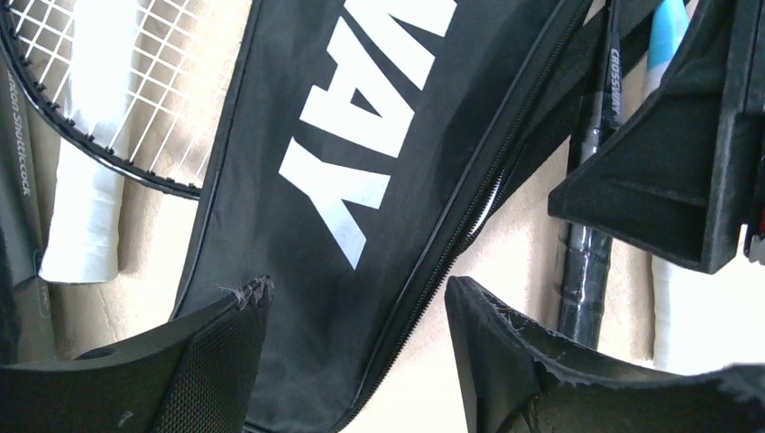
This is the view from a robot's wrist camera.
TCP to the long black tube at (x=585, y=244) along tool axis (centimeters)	3.7
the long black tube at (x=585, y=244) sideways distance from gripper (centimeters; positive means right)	10.4
